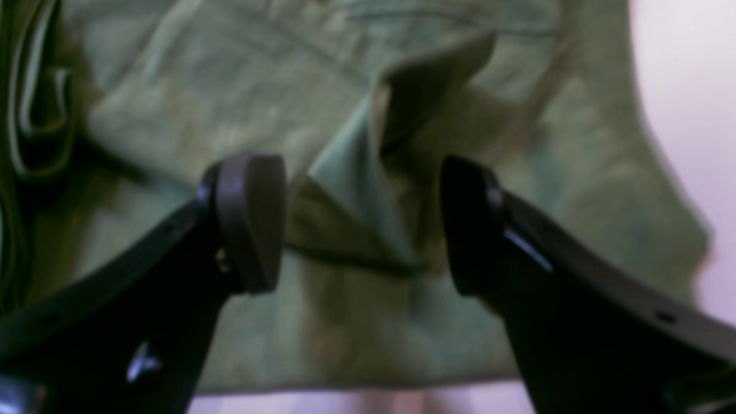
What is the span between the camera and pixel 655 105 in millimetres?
135

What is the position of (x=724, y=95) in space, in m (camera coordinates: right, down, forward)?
(0.146, -0.046, 0.135)

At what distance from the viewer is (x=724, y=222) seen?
13.0 cm

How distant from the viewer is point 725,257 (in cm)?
12.9

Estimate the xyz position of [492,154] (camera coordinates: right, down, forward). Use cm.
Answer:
(4.7, -2.0, 12.6)

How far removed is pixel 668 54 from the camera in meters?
0.137

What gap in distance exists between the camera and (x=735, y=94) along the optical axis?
135mm

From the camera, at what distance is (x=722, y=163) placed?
5.21 inches

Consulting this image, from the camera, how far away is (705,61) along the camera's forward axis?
137mm

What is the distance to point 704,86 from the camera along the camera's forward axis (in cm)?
13.5

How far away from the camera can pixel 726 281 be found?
5.03 inches
